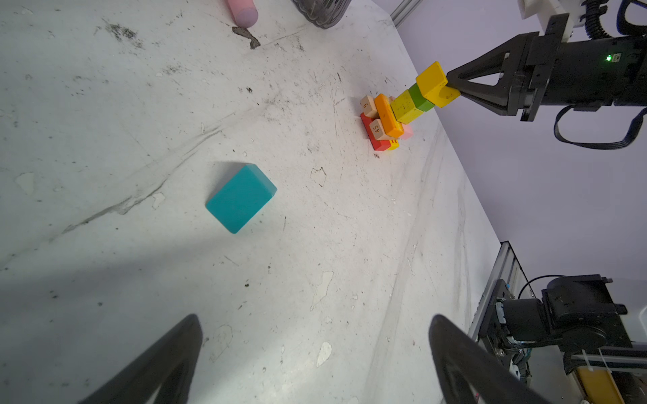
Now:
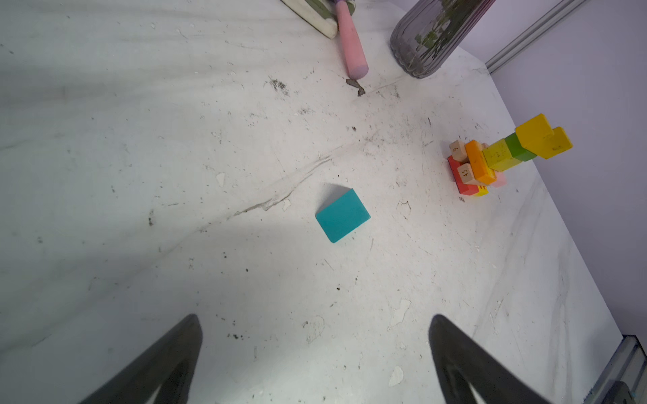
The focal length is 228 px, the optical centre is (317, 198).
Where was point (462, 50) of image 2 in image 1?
[367, 0]
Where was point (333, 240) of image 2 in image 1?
[233, 231]
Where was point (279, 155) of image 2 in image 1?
[136, 134]
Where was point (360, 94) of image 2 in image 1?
[253, 46]
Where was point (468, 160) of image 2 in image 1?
[378, 115]
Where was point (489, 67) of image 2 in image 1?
[394, 18]
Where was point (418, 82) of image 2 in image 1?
[323, 32]
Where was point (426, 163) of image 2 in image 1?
[339, 123]
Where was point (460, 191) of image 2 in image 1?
[374, 148]
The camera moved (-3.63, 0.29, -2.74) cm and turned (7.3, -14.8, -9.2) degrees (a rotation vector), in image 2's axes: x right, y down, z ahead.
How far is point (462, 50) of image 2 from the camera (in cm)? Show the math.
In image 1: (367, 0)
Lens distortion: small, but non-square pixels can throw off triangulation
Depth ≈ 63.0 cm
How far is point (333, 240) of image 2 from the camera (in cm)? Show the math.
In image 1: (233, 231)
Lens distortion: small
With the camera's turn undone = (233, 231) rotated by (-7.3, 14.8, 9.2) degrees = (288, 250)
Parallax in x = 288 − 333 = -45 px
Pixels from centre = 288 − 317 = -29 px
Depth = (focal length × move right − pixels from centre × move ahead) / parallax = (228 × (-3.63) − (-29) × (-2.74)) / (-45) = (-827.64 − 79.46) / (-45) = -907.1 / (-45) = 20.2 cm
